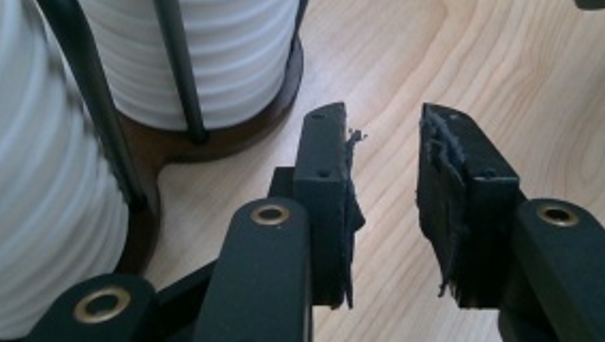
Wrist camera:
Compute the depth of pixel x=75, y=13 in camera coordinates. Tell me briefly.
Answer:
About 9.7 centimetres from the camera.
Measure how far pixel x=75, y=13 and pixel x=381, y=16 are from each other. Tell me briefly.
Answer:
About 20.1 centimetres apart.
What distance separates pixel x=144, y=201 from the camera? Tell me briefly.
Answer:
Around 19.1 centimetres.
